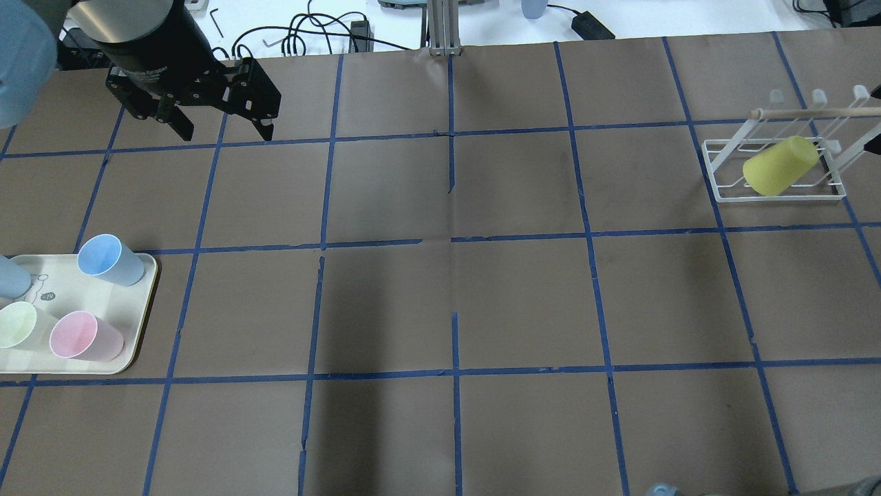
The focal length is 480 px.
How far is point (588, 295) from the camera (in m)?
0.828
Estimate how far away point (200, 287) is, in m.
0.871
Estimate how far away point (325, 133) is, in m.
0.997
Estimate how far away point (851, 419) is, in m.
0.725
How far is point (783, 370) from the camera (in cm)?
76.0
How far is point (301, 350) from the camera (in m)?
0.815
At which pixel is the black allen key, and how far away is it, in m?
(211, 12), 1.291 m
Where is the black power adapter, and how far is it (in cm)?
(584, 23), 117.2 cm
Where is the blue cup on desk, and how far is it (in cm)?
(531, 9), 118.4 cm
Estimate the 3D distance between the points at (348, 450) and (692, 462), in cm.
51.8
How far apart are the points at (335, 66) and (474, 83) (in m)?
0.318
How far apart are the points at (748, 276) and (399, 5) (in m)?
1.008
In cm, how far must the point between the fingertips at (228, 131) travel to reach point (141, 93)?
8.7
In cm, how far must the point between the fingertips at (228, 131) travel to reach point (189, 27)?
15.3
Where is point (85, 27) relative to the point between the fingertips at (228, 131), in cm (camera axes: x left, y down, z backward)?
2.3, -3.1, 18.5
